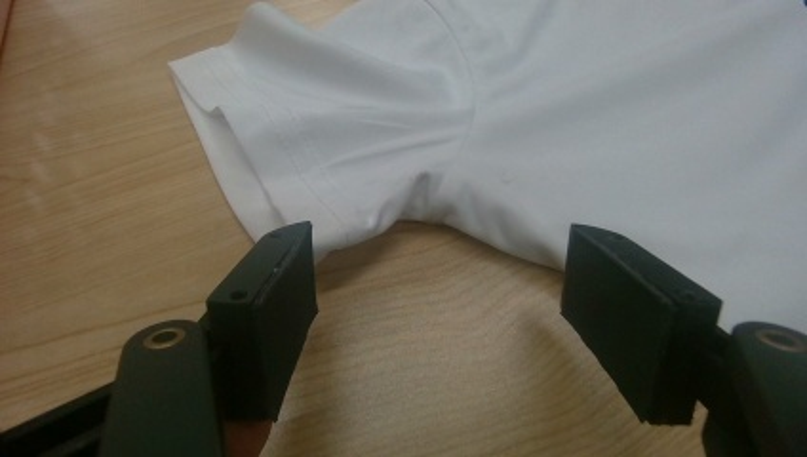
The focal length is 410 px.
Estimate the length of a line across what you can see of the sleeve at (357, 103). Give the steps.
True span: about 10.6 cm
Endpoints: (210, 160), (462, 63)
Span in the image = sqrt((462 - 210)^2 + (160 - 63)^2) = 270 px
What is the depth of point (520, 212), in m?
0.113
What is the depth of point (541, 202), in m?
0.127
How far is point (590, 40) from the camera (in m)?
0.182
